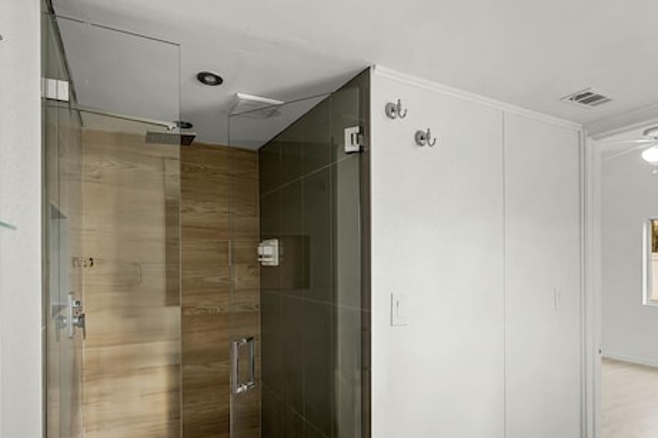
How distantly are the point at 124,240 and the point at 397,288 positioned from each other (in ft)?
3.85

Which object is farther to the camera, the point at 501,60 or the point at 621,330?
the point at 621,330

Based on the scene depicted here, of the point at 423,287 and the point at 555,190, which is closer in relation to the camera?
the point at 423,287

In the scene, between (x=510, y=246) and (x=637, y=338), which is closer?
(x=510, y=246)

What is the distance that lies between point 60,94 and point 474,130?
1.91 m

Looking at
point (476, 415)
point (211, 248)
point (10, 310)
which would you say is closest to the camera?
point (10, 310)

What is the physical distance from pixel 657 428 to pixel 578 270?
225 centimetres

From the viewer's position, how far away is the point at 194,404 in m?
3.10

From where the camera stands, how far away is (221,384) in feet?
10.5

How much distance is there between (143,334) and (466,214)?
163cm

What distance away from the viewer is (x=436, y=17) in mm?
1530

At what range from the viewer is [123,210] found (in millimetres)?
1487

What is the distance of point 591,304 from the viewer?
9.34ft

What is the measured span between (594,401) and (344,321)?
195 centimetres

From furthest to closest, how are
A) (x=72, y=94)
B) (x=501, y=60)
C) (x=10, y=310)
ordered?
(x=501, y=60) → (x=72, y=94) → (x=10, y=310)

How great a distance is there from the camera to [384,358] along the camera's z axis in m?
1.98

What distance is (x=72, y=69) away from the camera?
1.48 m

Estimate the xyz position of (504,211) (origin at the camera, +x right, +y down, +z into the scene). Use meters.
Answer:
(0.99, -0.04, 2.47)

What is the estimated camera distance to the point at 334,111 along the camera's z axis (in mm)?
2026

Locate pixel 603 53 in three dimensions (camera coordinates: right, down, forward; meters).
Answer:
(1.13, -0.68, 1.79)

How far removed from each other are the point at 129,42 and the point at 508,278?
2181 millimetres

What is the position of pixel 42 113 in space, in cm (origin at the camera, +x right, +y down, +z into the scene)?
(-79, -29, 121)

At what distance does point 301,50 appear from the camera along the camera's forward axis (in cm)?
180
